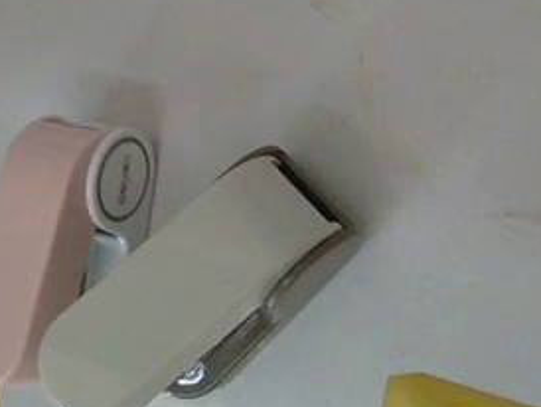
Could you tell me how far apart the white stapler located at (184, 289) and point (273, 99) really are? I get 56 millimeters.
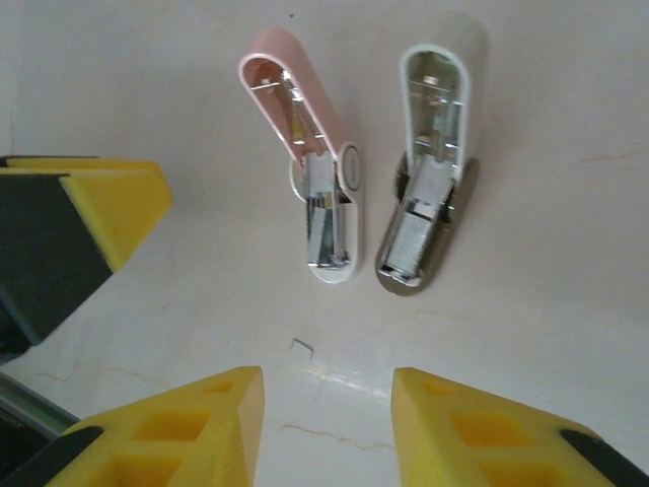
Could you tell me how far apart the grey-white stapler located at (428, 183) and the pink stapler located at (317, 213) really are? I get 52 millimeters.
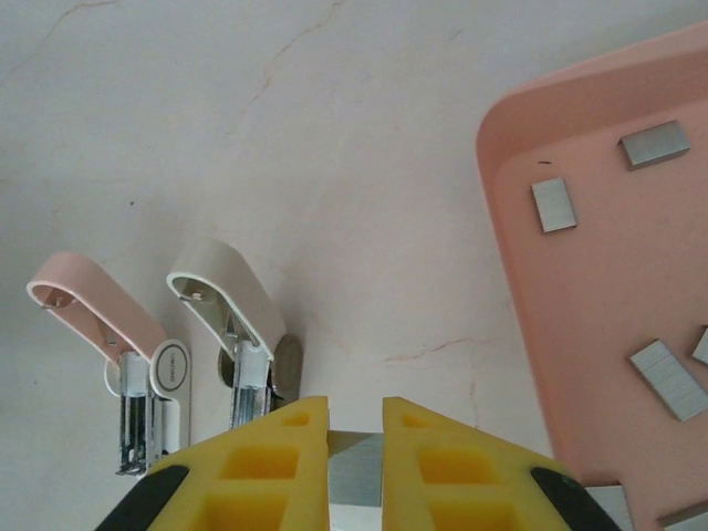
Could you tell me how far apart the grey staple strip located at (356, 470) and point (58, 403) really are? I get 208 millimeters.
